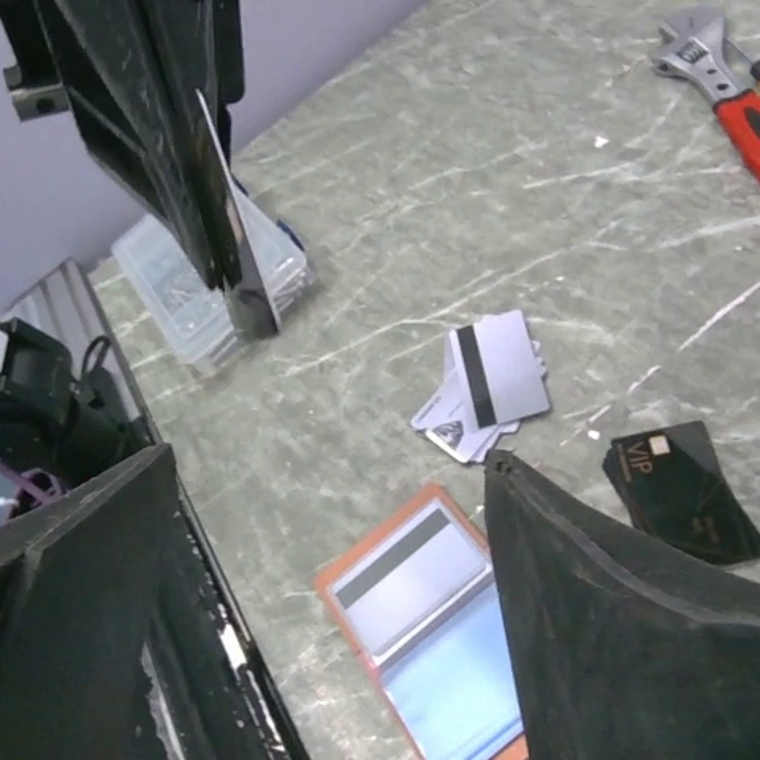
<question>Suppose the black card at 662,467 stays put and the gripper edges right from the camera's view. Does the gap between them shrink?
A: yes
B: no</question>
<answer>A</answer>
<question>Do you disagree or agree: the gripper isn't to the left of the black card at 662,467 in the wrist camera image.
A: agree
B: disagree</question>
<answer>B</answer>
